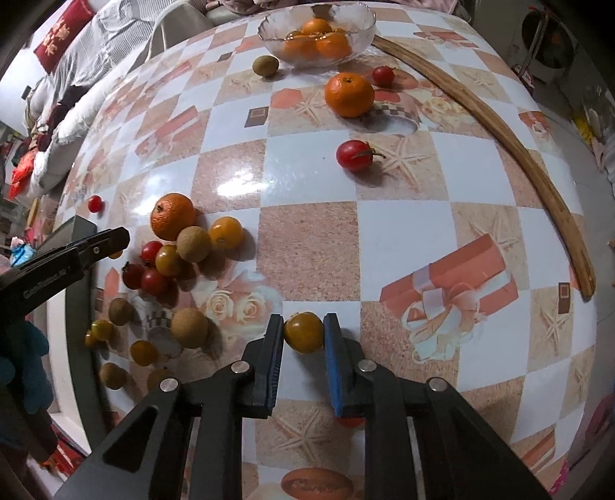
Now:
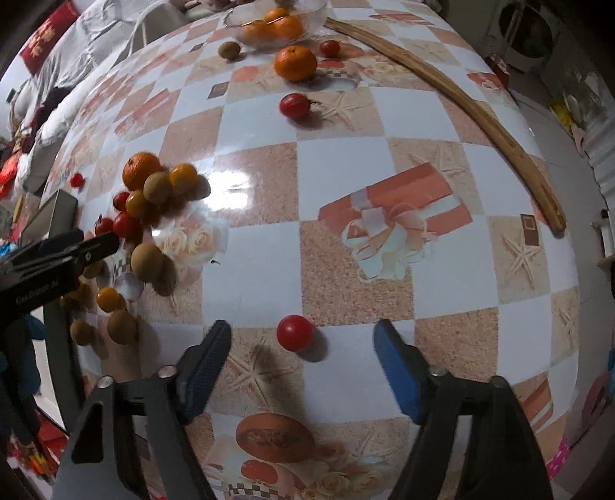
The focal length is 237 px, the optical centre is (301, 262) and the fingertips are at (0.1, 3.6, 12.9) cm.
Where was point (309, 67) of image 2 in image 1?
[366, 102]
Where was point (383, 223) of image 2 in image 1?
[441, 306]
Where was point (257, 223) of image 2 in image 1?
[315, 299]
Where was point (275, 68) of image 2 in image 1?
[326, 99]
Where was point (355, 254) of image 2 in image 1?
[412, 337]
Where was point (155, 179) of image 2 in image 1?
[191, 236]
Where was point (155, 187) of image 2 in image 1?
[191, 246]
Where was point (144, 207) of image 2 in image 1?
[179, 265]
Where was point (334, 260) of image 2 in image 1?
[392, 342]
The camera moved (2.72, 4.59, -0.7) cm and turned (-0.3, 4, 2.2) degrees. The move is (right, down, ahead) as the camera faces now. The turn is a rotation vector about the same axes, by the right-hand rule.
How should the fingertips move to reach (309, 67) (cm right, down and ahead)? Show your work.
In image 1: (366, 102)
Lens distortion: too large to triangulate
Depth by eye ~ 15.0 cm
Right of the camera ~ 0.7 cm
Down from the camera ~ -16.5 cm
From the fingertips = (right, down, depth) - fingertips = (0.7, -16.5, 15.0) - (0.1, 3.6, 12.9) = (0.6, -20.1, 2.1) cm
Between the fingers? no
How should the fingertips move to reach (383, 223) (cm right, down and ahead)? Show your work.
In image 1: (441, 306)
Lens distortion: too large to triangulate
Depth by eye ~ 13.7 cm
Right of the camera ~ 4.9 cm
Down from the camera ~ -2.4 cm
From the fingertips = (right, down, depth) - fingertips = (4.9, -2.4, 13.7) - (0.1, 3.6, 12.9) = (4.8, -6.0, 0.8) cm
Between the fingers? no
